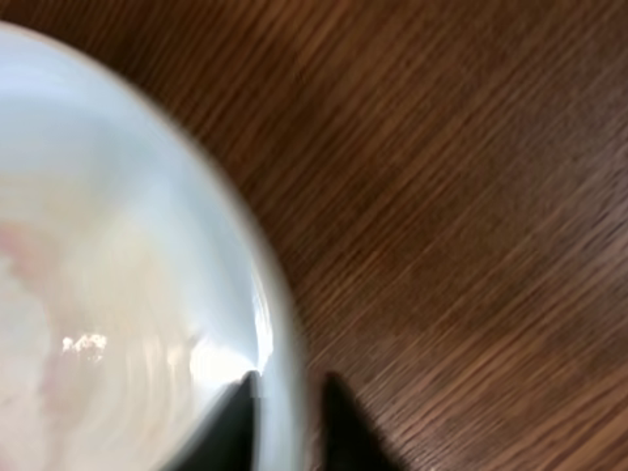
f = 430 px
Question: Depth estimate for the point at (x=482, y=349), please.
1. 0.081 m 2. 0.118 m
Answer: 2

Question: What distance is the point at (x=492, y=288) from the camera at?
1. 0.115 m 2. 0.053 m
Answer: 1

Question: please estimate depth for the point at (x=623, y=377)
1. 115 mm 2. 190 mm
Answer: 1

